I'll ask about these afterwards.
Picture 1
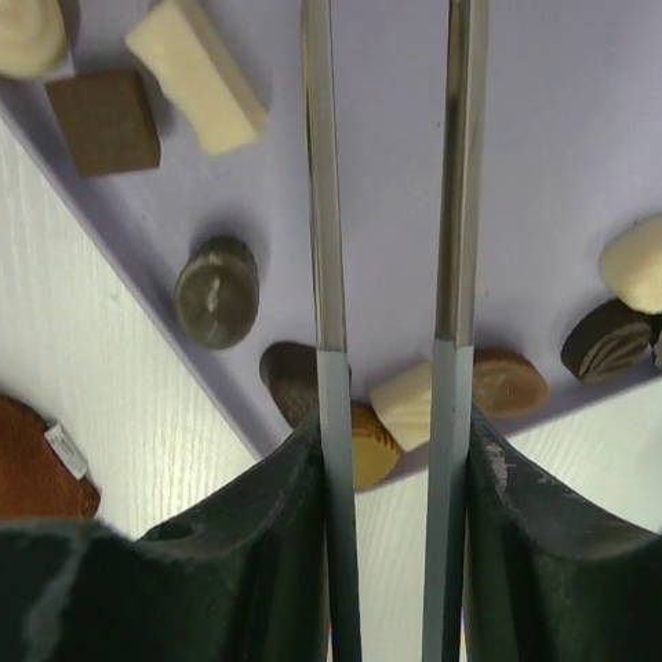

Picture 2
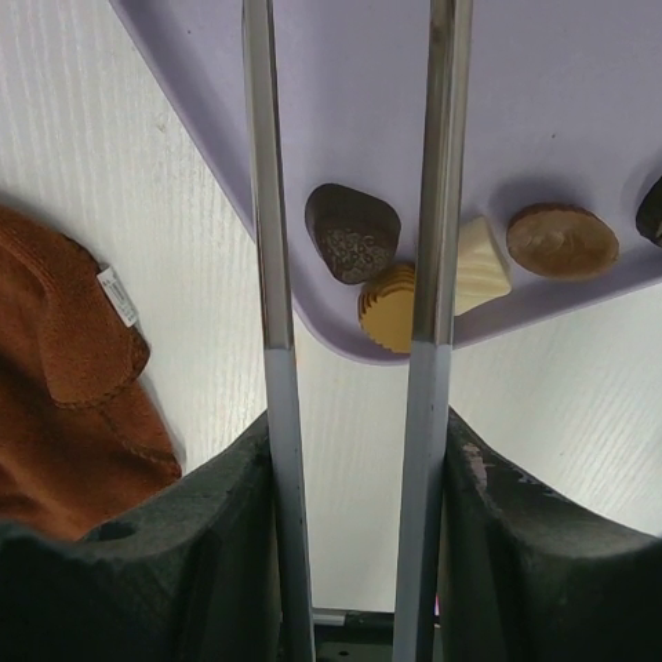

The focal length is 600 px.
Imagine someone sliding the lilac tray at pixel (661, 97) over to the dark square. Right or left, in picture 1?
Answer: Left
